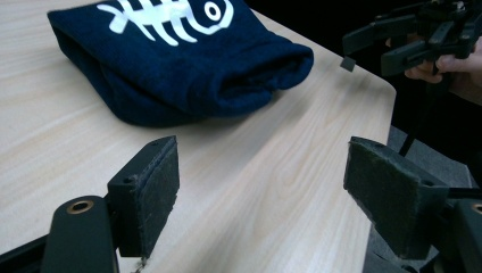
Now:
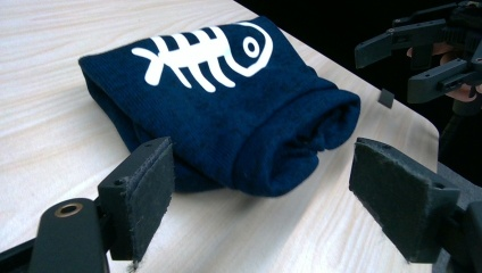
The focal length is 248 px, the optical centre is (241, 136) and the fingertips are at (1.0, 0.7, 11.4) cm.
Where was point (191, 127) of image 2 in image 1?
[152, 64]
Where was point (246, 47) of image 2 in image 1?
[207, 10]
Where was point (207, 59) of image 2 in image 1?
[170, 19]
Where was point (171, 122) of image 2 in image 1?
[133, 59]
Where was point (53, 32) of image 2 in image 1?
[26, 5]
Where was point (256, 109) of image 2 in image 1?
[214, 56]
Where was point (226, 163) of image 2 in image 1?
[182, 89]
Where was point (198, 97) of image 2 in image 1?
[161, 47]
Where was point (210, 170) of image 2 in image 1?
[169, 96]
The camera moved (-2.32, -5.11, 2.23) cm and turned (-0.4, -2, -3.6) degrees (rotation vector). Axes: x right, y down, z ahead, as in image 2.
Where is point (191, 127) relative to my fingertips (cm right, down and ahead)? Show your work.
In image 1: (152, 64)
Lens distortion: small
With the camera's turn undone = (152, 64) rotated by (0.4, 2, 3.6) degrees = (166, 58)
Parallax in y = 58 - 127 = -69 px
Pixels from centre = 58 - 136 = -78 px
Depth = (focal length · move down - pixels from centre · move ahead) / parallax = (248 · (-5.11) - (-78) · 2.23) / (-69) = (-1267.28 - (-173.94)) / (-69) = -1093.34 / (-69) = 15.8 cm
Right of the camera = (x - centre x) · depth / focal length = (191 - 241) · 15.8 / 248 = -3.2 cm
Down from the camera = (y - centre y) · depth / focal length = (127 - 136) · 15.8 / 248 = -0.6 cm
From the fingertips = (right, down, depth) - fingertips = (-3.2, -0.6, 15.8) - (1.0, 0.7, 11.4) = (-4.2, -1.3, 4.4) cm
Would the fingertips close on that exact spot? no
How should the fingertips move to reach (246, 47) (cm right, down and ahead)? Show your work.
In image 1: (207, 10)
Lens distortion: small
With the camera's turn undone = (207, 10) rotated by (0.4, 2, 3.6) degrees = (224, 7)
Parallax in y = 7 - 47 = -40 px
Pixels from centre = 7 - 136 = -129 px
Depth = (focal length · move down - pixels from centre · move ahead) / parallax = (248 · (-5.11) - (-129) · 2.23) / (-40) = (-1267.28 - (-287.67)) / (-40) = -979.61 / (-40) = 24.5 cm
Right of the camera = (x - centre x) · depth / focal length = (246 - 241) · 24.5 / 248 = 0.5 cm
Down from the camera = (y - centre y) · depth / focal length = (47 - 136) · 24.5 / 248 = -8.8 cm
From the fingertips = (right, down, depth) - fingertips = (0.5, -8.8, 24.5) - (1.0, 0.7, 11.4) = (-0.5, -9.5, 13.1) cm
Would the fingertips close on that exact spot? no
